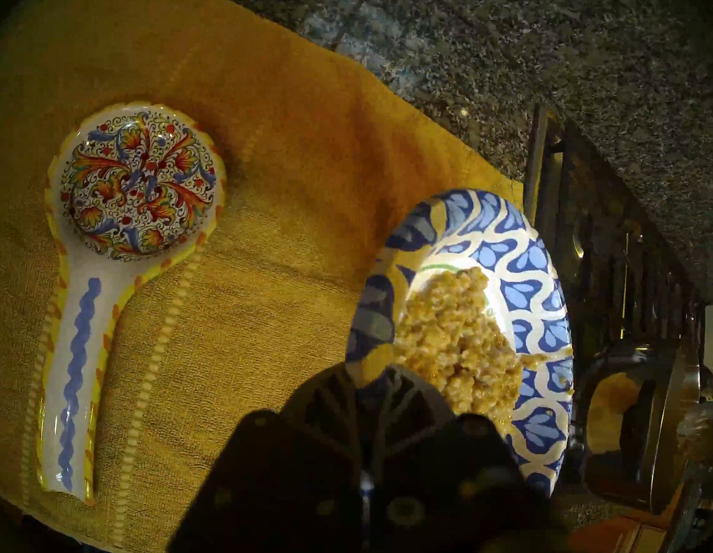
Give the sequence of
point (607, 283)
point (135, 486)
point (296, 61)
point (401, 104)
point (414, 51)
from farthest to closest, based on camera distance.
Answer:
1. point (607, 283)
2. point (414, 51)
3. point (401, 104)
4. point (296, 61)
5. point (135, 486)

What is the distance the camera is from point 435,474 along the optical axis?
61 millimetres

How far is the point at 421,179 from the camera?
0.278 meters

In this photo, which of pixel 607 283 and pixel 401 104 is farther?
pixel 607 283

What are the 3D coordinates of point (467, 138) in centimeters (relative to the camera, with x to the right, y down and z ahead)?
(12.1, -15.2, 32.0)

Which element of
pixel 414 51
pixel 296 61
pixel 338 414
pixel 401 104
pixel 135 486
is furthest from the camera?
pixel 414 51

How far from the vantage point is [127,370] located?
6.76 inches

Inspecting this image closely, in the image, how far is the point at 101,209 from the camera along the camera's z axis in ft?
0.549

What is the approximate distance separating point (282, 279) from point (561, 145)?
403mm

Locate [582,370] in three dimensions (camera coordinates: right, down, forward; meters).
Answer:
(0.259, 0.108, 0.314)

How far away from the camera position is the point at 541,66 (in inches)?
14.47

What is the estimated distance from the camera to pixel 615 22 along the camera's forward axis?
0.259 meters

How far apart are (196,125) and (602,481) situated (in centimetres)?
47.6

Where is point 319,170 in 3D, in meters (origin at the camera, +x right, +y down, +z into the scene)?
(-0.029, -0.083, 0.237)

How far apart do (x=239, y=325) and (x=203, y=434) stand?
0.242ft

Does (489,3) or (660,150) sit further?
(660,150)

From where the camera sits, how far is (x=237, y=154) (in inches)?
8.40

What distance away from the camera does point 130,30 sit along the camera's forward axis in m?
0.185

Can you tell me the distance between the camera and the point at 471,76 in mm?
337

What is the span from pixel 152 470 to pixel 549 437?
0.249 metres

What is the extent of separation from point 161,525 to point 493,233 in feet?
0.900

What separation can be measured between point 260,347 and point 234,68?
0.212 meters
